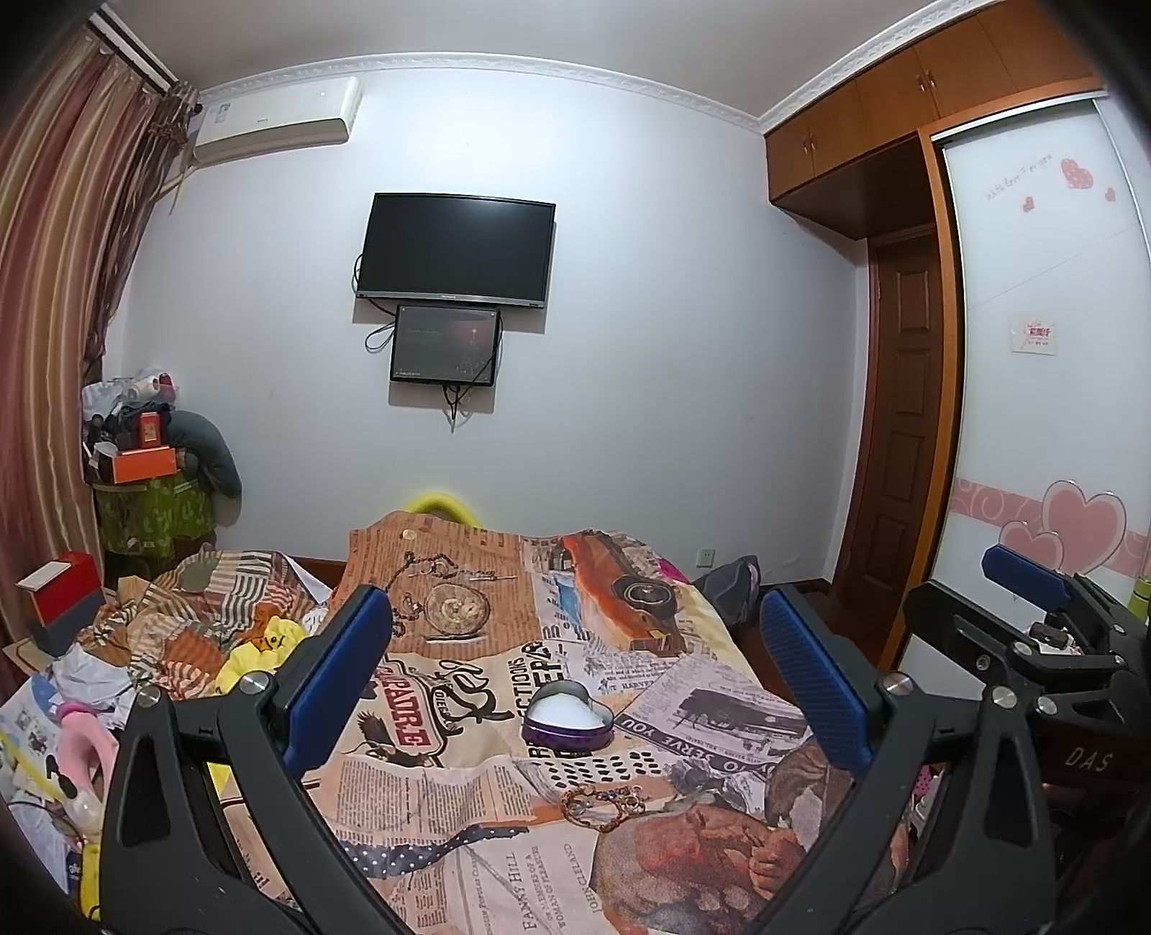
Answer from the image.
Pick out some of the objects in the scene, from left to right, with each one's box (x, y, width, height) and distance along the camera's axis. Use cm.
1. yellow cloth: [215, 616, 92, 77], 61.9 cm
2. black wall-mounted television: [357, 193, 198, 114], 145.8 cm
3. small black monitor: [391, 304, 110, 82], 152.0 cm
4. purple heart-shaped box: [522, 679, 92, 74], 41.3 cm
5. dark backpack: [692, 555, 68, 75], 172.0 cm
6. brown wooden door: [767, 113, 47, 87], 155.9 cm
7. brown wooden door: [834, 233, 109, 400], 168.6 cm

